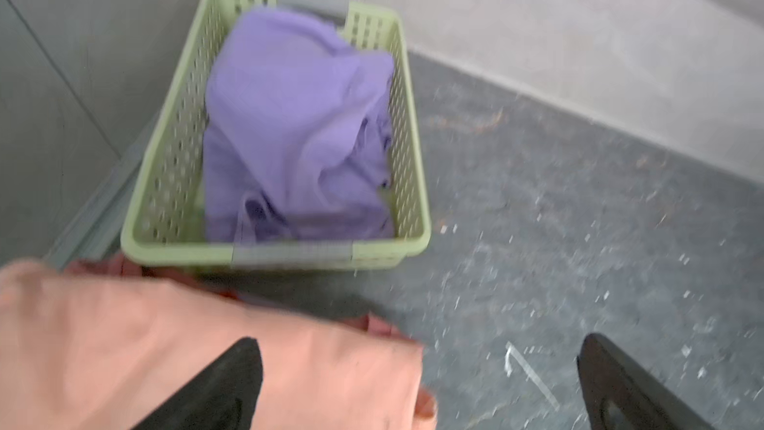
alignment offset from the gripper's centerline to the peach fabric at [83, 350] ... 177 mm to the left, 67 mm down
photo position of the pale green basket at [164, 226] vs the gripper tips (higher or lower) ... higher
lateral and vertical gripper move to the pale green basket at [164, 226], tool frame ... 195 mm to the left, 57 mm down
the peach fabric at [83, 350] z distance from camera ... 172 mm
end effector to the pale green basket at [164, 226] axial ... 149 mm
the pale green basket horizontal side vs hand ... left
